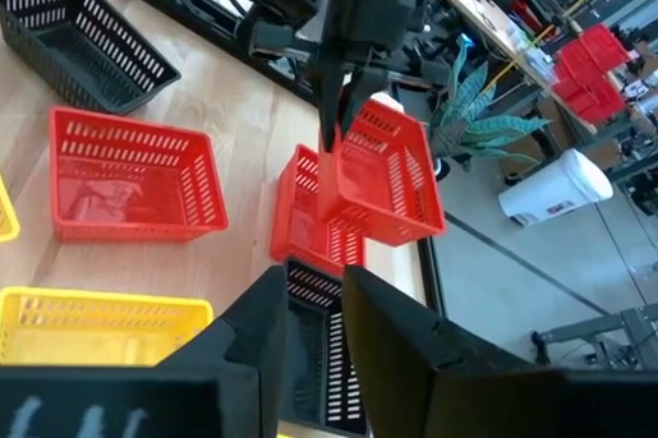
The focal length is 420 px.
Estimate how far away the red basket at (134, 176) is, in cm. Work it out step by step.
Real size: about 11.2 cm
Edges: (138, 121), (138, 239)
Apparent size = 239 - 121 = 118 px
Depth = focal length * real size / apparent size = 420 * 11.2 / 118 = 39.9 cm
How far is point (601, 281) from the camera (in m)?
3.447
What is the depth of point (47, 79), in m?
0.407
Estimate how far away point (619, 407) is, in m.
0.035
